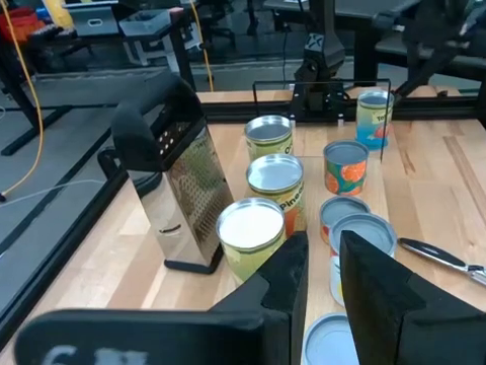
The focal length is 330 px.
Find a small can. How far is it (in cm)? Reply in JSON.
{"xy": [345, 153], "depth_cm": 47.3}
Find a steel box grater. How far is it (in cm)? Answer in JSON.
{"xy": [165, 152], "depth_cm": 35.0}
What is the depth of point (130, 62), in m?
3.299
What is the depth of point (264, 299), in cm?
6.2
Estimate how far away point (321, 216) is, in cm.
41.6
